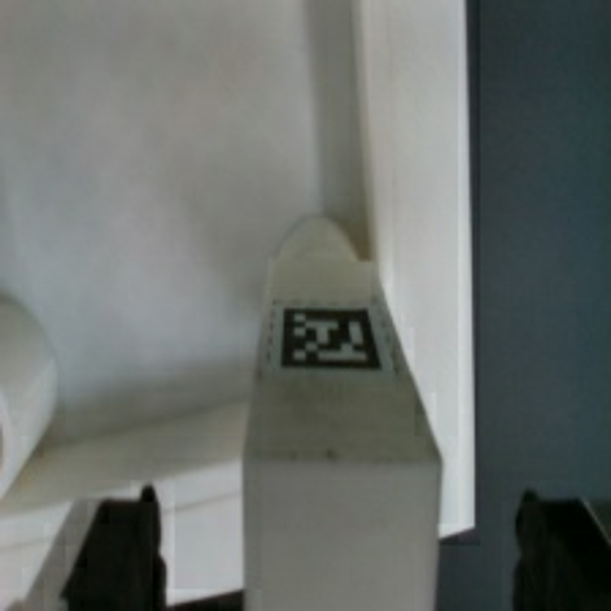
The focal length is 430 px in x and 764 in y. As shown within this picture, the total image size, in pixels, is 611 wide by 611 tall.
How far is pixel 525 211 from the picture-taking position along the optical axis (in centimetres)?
15.4

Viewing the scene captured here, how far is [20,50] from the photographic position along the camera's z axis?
137mm

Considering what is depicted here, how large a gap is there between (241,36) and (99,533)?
9.6 centimetres

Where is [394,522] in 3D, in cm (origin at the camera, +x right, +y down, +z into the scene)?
(1.3, 1.9, 6.7)

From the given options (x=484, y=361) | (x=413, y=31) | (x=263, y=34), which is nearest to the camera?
(x=413, y=31)

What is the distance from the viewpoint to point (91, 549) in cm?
7.1

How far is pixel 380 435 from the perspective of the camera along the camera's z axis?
70 millimetres

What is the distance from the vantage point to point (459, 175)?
4.78 inches

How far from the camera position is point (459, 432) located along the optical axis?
0.14m

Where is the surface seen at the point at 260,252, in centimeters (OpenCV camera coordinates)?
(-1.7, -1.0, 15.1)

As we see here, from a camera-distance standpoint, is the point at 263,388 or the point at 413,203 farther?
the point at 413,203

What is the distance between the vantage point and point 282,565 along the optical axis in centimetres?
6.9

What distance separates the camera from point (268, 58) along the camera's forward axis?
0.14 m

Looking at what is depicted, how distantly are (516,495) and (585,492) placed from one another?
0.03 meters

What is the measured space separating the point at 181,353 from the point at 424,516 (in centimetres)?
11.1

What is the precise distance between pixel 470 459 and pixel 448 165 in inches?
2.17

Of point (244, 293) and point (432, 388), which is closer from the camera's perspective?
point (432, 388)

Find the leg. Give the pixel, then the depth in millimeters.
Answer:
(339, 410), 75 millimeters
